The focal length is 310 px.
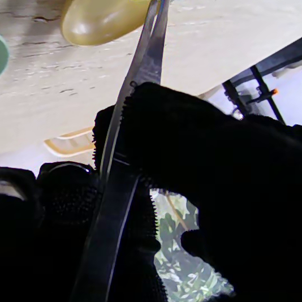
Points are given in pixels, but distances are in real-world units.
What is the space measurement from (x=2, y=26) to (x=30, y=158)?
41.7cm

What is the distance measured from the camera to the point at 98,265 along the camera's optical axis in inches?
3.16

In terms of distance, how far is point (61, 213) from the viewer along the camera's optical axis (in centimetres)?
8.7

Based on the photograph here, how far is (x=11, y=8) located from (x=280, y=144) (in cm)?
17.9

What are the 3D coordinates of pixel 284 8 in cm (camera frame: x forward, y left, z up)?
(49.8, -17.6, 19.7)

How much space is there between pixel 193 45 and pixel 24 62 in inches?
10.56

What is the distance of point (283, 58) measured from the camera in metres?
1.469

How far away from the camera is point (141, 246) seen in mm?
94

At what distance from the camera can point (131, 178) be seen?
0.310ft

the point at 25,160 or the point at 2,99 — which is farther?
the point at 25,160

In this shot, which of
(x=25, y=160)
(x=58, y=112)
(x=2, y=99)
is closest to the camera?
(x=2, y=99)

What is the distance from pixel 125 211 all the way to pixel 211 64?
56.7 centimetres

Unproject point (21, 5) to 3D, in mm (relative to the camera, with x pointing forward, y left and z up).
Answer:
(185, 81, 95)

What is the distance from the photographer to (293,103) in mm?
1917

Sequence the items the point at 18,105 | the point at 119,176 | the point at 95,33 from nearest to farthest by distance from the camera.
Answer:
the point at 119,176, the point at 95,33, the point at 18,105

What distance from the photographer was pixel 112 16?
9.52 inches

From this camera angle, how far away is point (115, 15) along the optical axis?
24.3 cm

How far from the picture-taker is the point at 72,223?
0.087 meters

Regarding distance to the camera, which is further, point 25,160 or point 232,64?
point 232,64

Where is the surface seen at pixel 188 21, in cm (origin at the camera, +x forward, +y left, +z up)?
(36.5, -3.8, 14.1)

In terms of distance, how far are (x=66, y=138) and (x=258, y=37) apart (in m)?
0.384

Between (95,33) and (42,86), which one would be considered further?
(42,86)

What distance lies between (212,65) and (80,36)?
1.437ft
